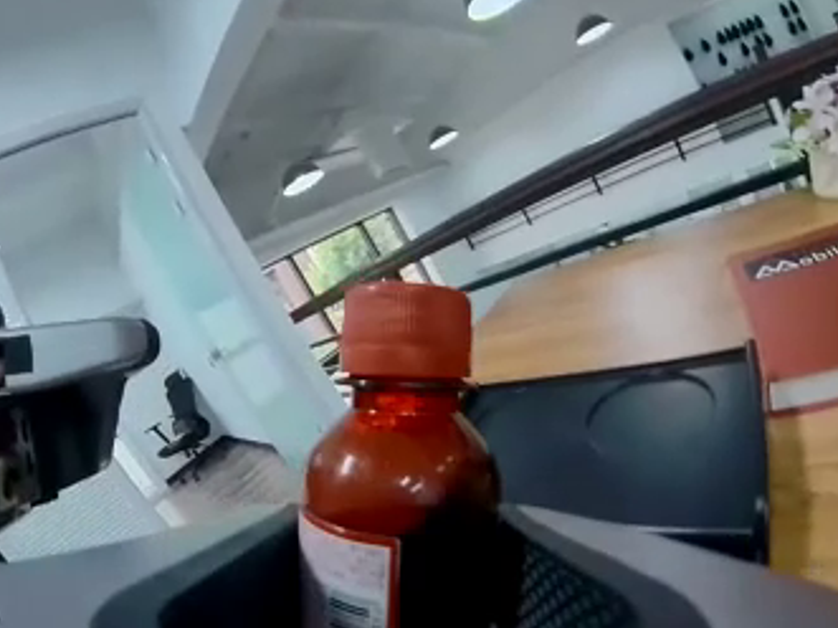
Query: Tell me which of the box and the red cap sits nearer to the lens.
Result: the red cap
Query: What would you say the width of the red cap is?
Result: 3.0 centimeters
